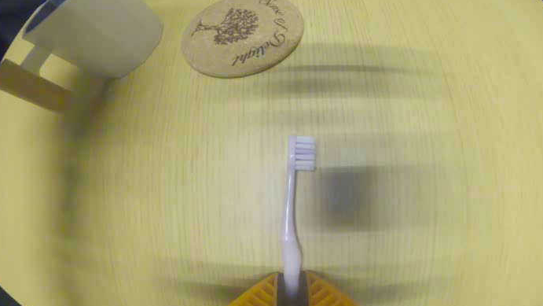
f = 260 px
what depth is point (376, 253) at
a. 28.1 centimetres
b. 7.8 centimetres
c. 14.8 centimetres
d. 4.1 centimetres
c
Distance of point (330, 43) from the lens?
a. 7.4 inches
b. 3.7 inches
a
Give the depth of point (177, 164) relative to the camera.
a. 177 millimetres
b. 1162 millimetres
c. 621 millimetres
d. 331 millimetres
a
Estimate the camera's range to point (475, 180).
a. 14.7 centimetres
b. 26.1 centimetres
a
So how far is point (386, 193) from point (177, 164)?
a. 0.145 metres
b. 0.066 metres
a
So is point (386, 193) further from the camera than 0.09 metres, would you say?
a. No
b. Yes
b
